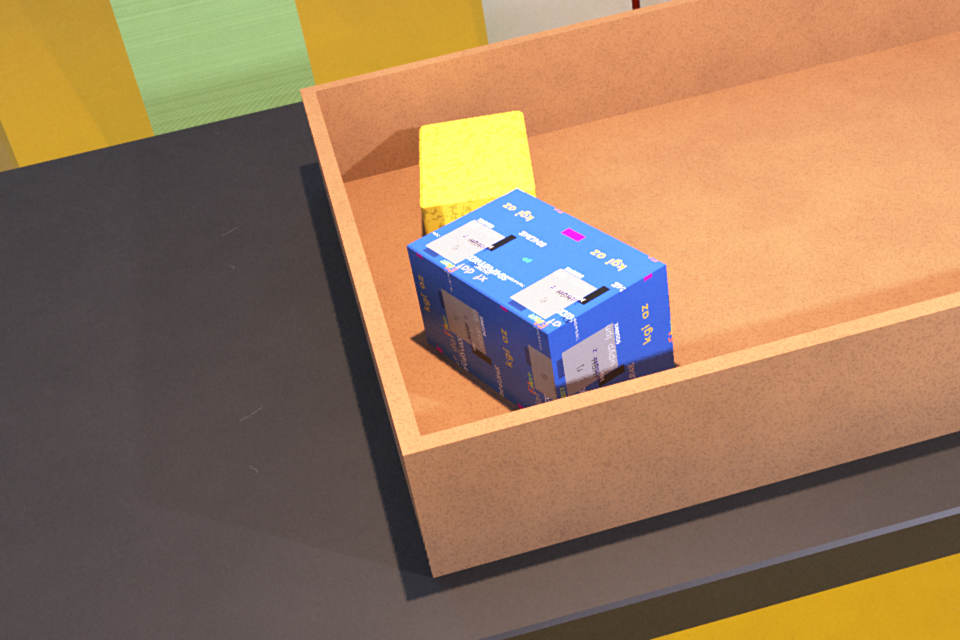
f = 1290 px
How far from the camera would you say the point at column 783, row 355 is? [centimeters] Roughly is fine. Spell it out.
fifty-seven centimetres
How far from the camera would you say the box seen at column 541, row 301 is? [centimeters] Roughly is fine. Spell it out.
sixty-four centimetres
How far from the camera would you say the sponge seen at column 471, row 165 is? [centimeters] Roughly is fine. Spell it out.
eighty-two centimetres
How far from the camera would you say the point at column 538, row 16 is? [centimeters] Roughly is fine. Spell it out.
one hundred ninety-nine centimetres
